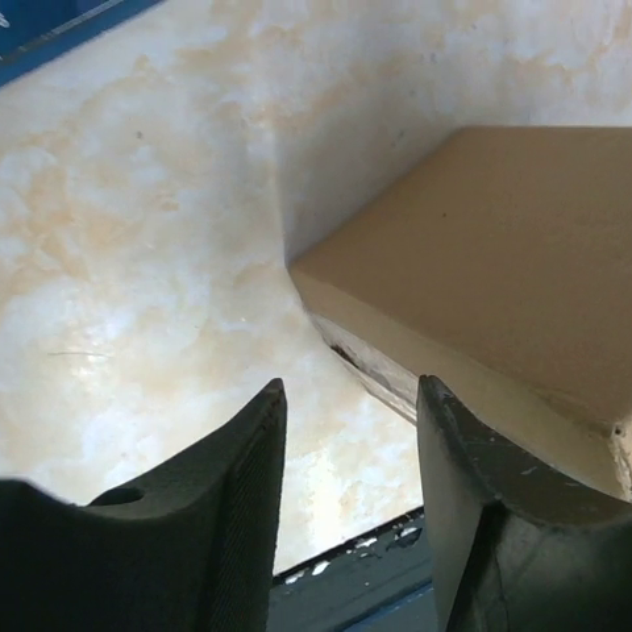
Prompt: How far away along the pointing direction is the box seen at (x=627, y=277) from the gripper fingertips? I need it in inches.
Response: Around 1.1 in forward.

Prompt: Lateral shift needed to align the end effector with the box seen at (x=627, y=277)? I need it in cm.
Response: For the box seen at (x=627, y=277): 7.6 cm right.

